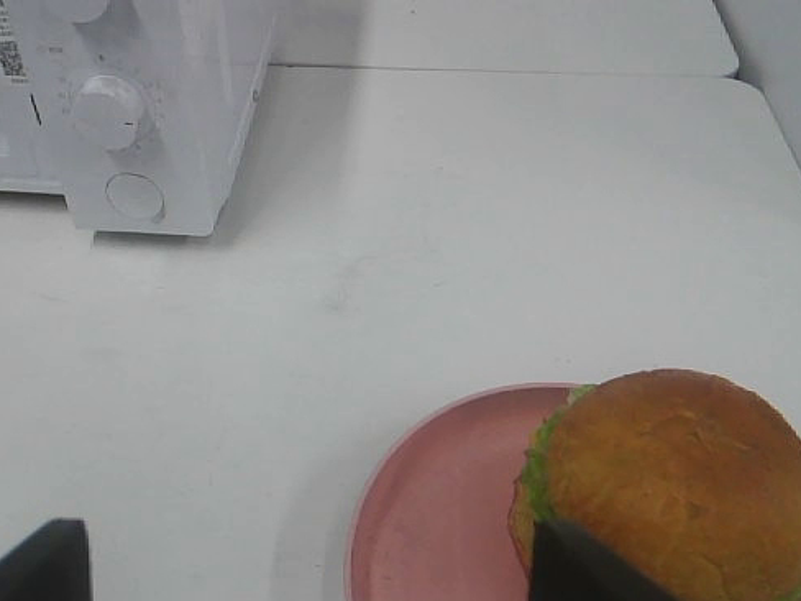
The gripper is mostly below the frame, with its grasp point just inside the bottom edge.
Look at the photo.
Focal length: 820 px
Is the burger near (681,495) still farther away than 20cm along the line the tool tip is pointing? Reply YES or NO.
NO
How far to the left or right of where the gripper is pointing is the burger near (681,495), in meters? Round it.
Right: 0.14m
